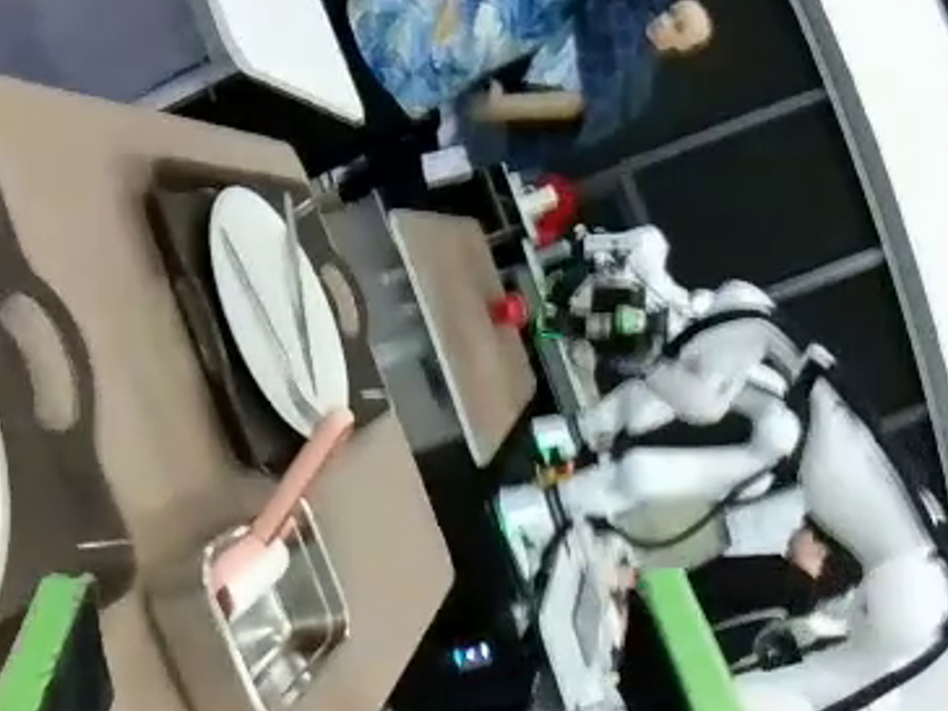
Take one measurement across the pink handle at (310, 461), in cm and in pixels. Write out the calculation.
Actual size ≈ 10.5 cm
Endpoints: (259, 540), (345, 409)
Size in the image = sqrt((345 - 259)^2 + (540 - 409)^2) = 157 px
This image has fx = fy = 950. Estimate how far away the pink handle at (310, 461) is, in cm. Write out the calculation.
Distance from the camera = focal length * actual size / size in the image = 950 * 10.5 / 157 = 63.5 cm
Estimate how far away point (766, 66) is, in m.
4.162
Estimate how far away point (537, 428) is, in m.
2.735
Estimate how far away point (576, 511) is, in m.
2.236
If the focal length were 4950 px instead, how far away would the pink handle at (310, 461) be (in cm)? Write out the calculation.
Distance from the camera = focal length * actual size / size in the image = 4950 * 10.5 / 157 = 331.1 cm
